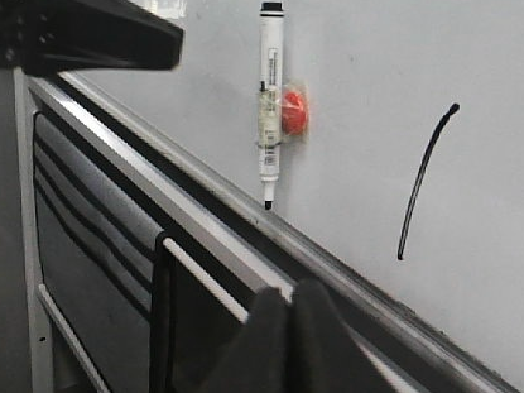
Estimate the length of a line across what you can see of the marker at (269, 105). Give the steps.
Real span ≈ 14.6 cm
Endpoints: (267, 209), (272, 3)
Apparent span = √((272 - 267)² + (209 - 3)²) = 206 px
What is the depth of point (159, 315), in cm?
67.4
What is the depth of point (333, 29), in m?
0.374
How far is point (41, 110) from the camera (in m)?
0.917
